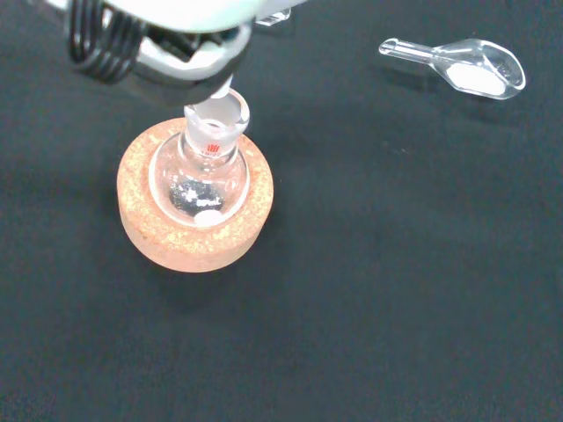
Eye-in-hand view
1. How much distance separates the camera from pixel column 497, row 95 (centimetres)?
38.3 centimetres
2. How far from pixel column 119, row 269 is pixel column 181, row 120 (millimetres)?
83 millimetres
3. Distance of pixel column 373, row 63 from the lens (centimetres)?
37.1 centimetres
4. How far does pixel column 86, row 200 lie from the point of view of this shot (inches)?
11.2 inches
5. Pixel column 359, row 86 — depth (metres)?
0.360 metres
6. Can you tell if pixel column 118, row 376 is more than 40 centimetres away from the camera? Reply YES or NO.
NO
